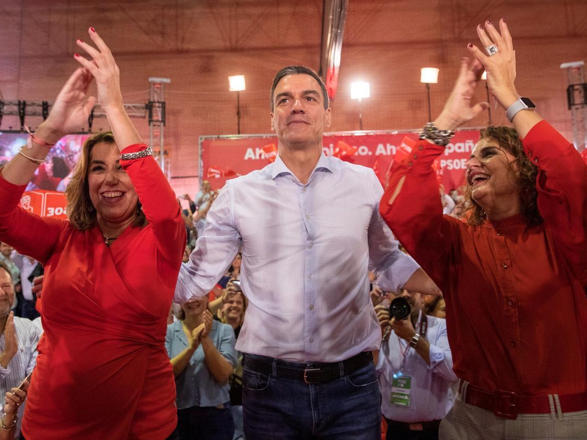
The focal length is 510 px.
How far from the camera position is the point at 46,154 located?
1.51 m

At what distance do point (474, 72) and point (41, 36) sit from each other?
1175cm

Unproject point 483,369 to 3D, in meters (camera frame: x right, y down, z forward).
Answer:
(0.57, 0.45, 1.54)

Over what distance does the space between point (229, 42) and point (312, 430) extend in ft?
35.0

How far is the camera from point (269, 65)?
439 inches

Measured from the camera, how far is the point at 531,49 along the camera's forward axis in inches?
426

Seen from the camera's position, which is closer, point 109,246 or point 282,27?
point 109,246

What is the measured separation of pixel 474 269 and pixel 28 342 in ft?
9.71

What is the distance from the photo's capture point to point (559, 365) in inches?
57.5

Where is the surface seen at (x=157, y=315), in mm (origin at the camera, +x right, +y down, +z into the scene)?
(-410, 287, 1540)

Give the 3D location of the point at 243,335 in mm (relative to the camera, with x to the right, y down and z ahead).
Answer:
(-175, 402, 1778)

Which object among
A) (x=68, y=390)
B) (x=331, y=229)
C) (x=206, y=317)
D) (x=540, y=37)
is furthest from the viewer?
(x=540, y=37)

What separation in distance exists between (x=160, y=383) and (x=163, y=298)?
0.89ft

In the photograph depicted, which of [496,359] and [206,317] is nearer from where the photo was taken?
[496,359]

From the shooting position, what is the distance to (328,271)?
1694mm

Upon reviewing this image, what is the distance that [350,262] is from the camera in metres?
1.72

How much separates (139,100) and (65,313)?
10187mm

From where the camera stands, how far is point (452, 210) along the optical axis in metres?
6.70

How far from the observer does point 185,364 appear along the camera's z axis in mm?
3358

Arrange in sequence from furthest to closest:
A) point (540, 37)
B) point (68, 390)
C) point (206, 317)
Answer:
point (540, 37) → point (206, 317) → point (68, 390)

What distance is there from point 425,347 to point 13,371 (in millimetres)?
2588

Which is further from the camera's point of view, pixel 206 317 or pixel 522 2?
pixel 522 2

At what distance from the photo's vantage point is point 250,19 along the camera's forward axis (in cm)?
1117
